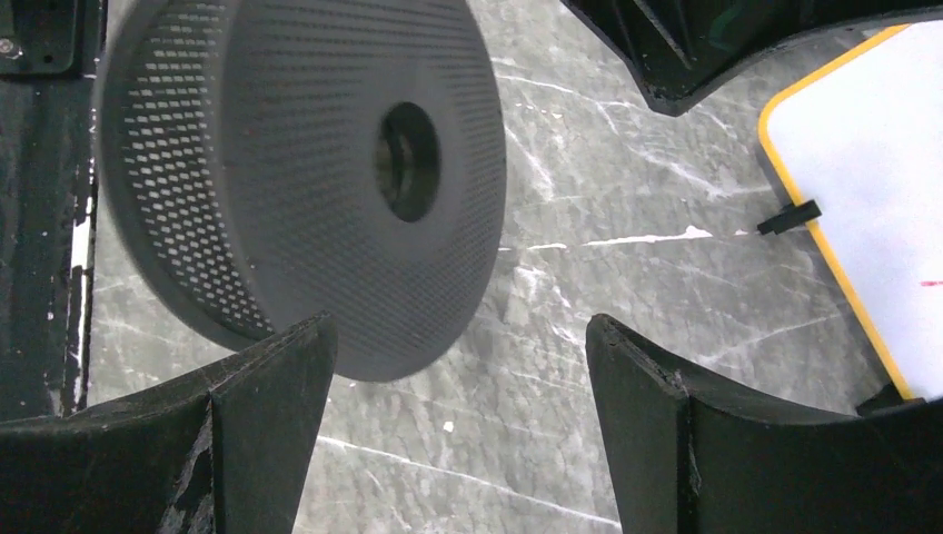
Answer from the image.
Is the black perforated plastic spool at x=331, y=60 on the left or right of the gripper as seen in the photo?
=> Left
I'd like the distance from the camera to the black perforated plastic spool at x=331, y=60. Use inches.
=> Around 7.3in
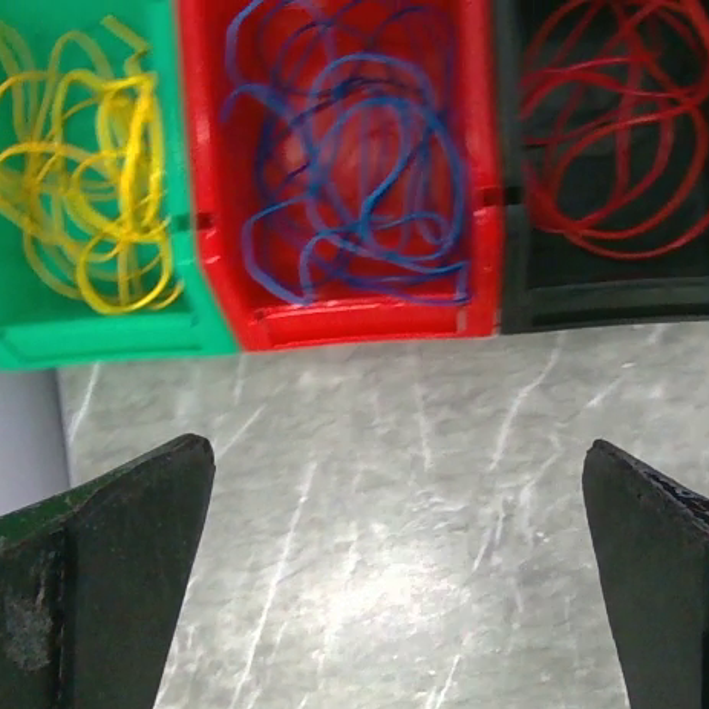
Is the black bin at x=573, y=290 on the left or right of the gripper as seen in the photo?
=> Right
I'd like the distance from the camera to the black bin. Use inches.
=> Around 11.6in
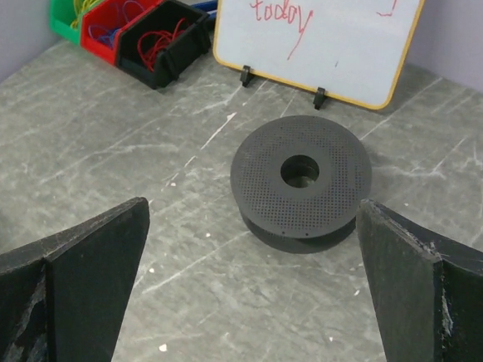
Is the black perforated plastic spool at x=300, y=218 on the left or right of the gripper as seen in the photo?
=> Right
I'd like the distance from the camera to the black perforated plastic spool. Use inches.
=> Around 18.6in
